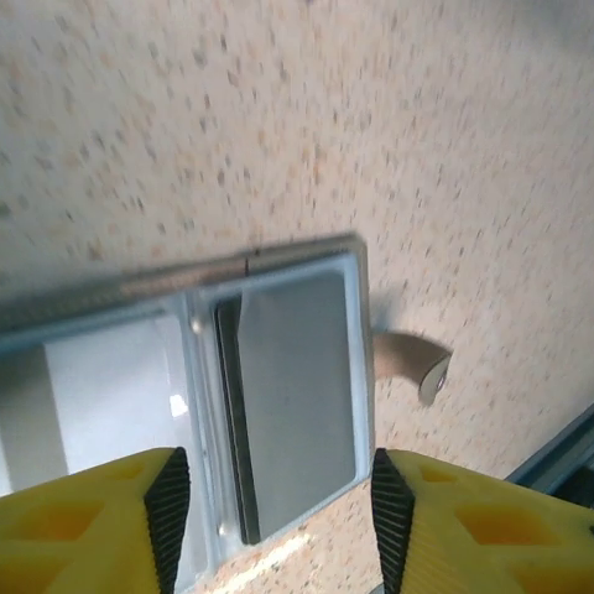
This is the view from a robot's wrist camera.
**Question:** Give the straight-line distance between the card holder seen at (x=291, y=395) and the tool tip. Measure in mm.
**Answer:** 71

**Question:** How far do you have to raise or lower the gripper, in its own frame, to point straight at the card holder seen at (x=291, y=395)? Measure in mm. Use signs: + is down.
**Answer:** 32

